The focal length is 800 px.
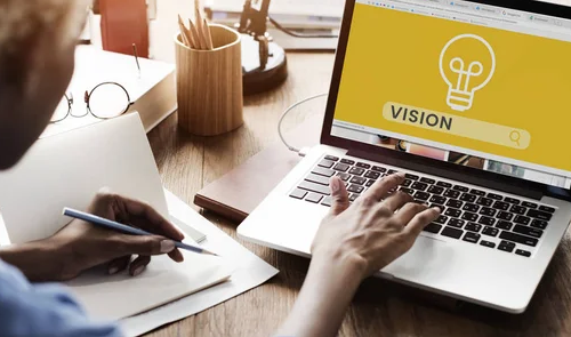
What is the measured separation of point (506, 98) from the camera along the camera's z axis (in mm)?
1105

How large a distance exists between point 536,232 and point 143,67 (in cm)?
71

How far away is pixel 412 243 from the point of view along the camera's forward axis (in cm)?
99

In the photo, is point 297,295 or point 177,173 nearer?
point 297,295

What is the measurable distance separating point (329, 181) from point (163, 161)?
0.28 m

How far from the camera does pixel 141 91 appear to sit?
1301mm

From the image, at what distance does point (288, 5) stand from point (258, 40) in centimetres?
24

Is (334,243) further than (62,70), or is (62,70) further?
(334,243)

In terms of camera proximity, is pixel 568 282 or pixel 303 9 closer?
pixel 568 282

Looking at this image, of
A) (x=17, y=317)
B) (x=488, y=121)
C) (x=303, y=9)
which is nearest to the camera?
(x=17, y=317)

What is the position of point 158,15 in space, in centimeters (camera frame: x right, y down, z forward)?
(-27, -33, 170)

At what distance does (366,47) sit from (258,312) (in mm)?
435

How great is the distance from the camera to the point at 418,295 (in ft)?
3.17

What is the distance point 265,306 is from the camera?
96 cm

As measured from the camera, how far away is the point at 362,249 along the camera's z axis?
95cm

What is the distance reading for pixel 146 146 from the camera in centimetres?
108

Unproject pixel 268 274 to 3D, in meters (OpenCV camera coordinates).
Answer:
(-0.02, 0.13, 1.01)

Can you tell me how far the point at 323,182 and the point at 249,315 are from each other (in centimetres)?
27

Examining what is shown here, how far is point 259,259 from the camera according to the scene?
103cm

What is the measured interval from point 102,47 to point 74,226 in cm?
59

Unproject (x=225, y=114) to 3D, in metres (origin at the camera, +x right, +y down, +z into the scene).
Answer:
(-0.10, -0.09, 1.31)

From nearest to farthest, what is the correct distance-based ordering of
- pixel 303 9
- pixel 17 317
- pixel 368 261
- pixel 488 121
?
pixel 17 317 → pixel 368 261 → pixel 488 121 → pixel 303 9

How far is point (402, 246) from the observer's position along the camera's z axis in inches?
38.5
